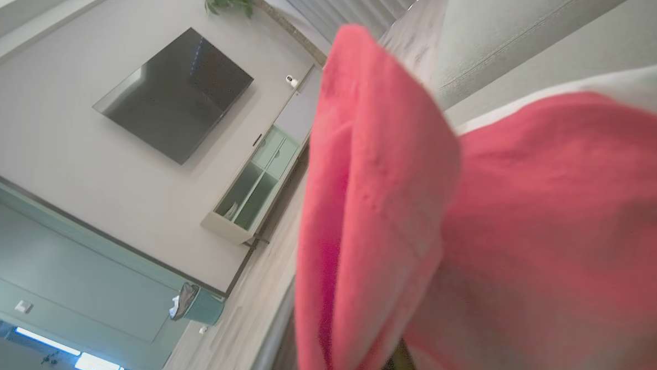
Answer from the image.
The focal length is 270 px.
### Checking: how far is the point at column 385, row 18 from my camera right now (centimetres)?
354.9 cm.

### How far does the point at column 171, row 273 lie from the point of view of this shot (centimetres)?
200.1 cm.

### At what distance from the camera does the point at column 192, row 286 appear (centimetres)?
198.6 cm.

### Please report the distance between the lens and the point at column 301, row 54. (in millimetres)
3507 mm.

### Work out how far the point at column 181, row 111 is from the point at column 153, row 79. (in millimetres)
333 mm.

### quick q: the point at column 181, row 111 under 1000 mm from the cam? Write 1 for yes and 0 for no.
0

